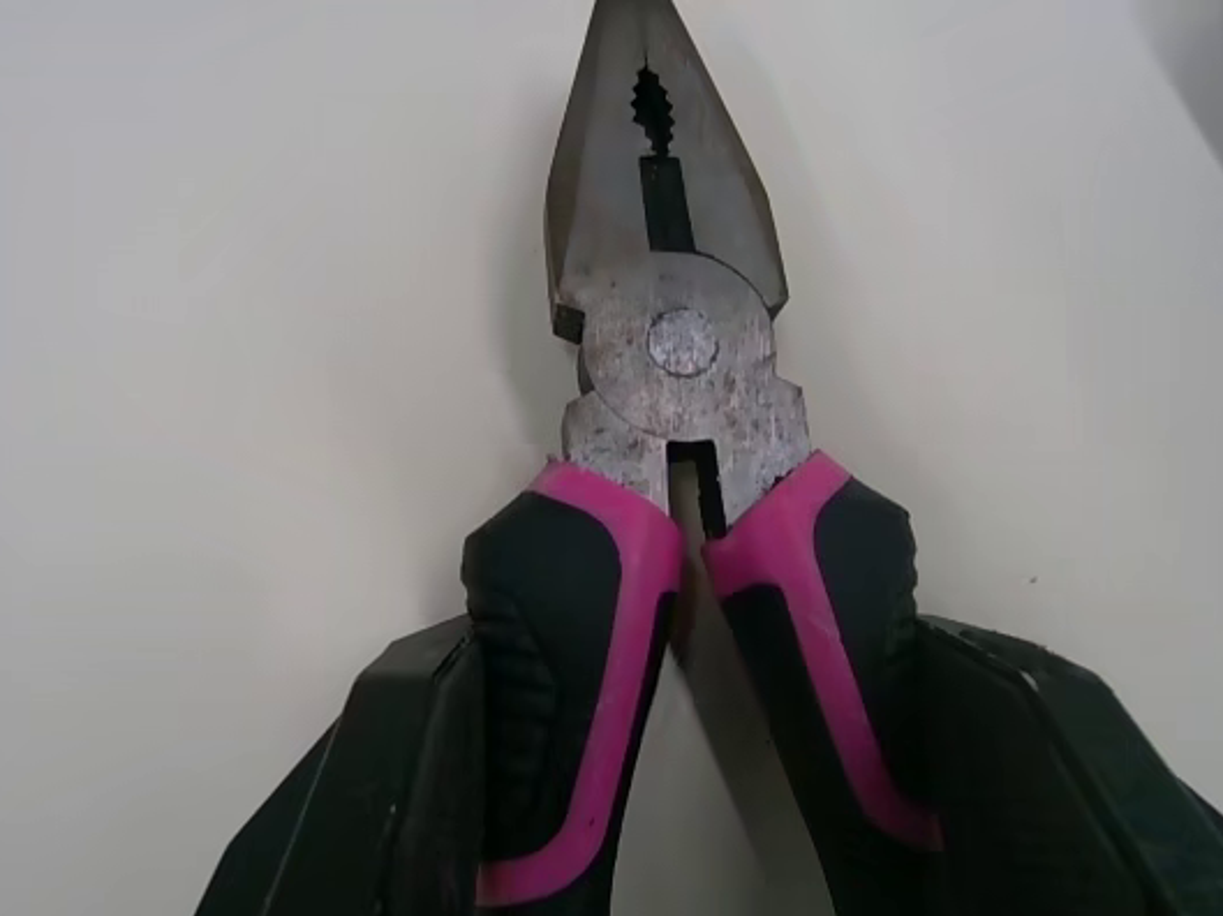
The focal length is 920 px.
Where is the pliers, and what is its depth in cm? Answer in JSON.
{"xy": [660, 230], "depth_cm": 10.0}
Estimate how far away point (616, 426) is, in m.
0.094
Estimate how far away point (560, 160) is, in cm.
10.0
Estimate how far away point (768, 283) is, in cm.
10.0
